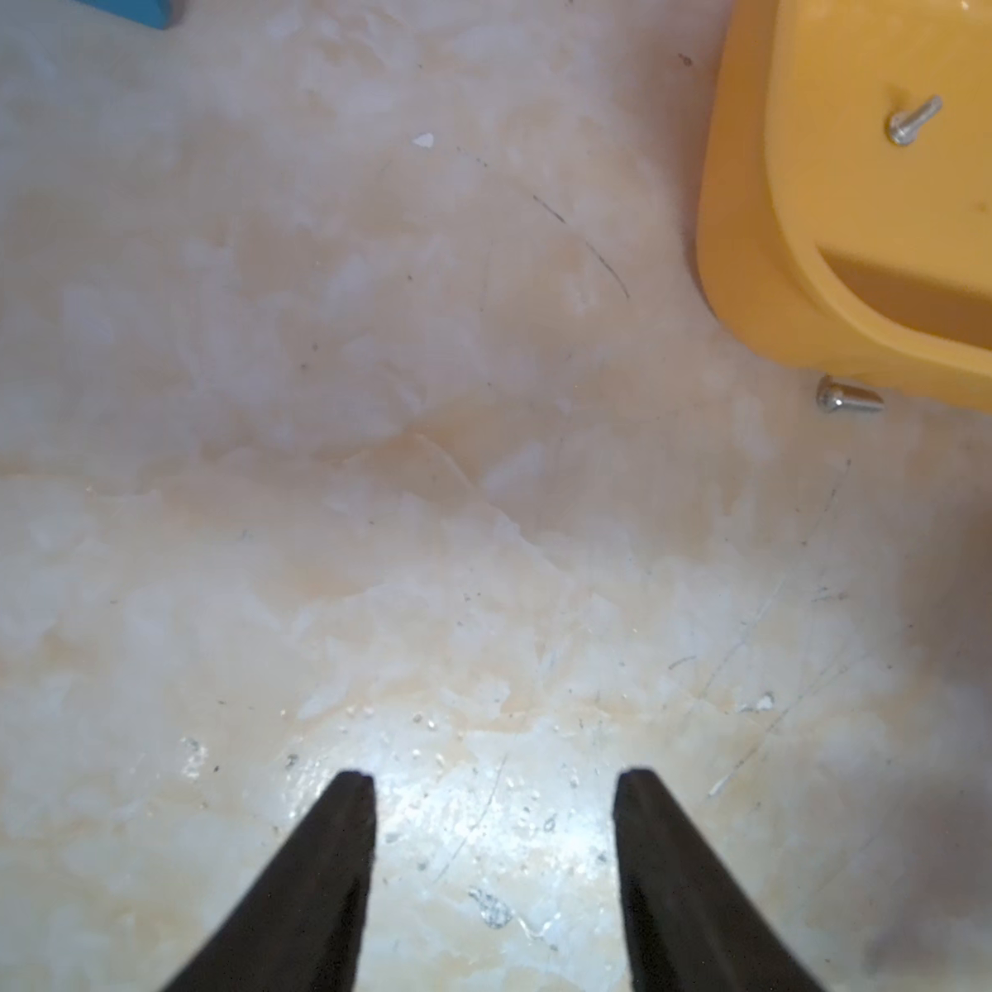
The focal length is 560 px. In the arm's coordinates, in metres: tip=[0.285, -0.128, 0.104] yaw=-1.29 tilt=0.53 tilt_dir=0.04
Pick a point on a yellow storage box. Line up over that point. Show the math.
Yellow storage box: at (751, 257)
Going straight down, the gripper lands at: (448, 658)
Gap right in the picture ≈ 0.082 m
Gap up in the picture ≈ 0.114 m
Picture right, in the arm's axes = (cos(yaw), sin(yaw)) = (cos(-1.29), sin(-1.29)) = (0.277, -0.961)
Picture up, in the arm's axes = (-sin(yaw), cos(yaw)) = (0.961, 0.277)
Move = gap right · picture right + gap up · picture up = 0.082 · (0.277, -0.961) + 0.114 · (0.961, 0.277) = (0.132, -0.047) m
Target = tip + move = (0.285, -0.128) + (0.132, -0.047) = (0.417, -0.175) m
Length of the move = √(0.132² + (-0.047)²) = 0.140 m
Lined up to begin with (within 0.02 m)? 0.140 ≥ 0.02, so no
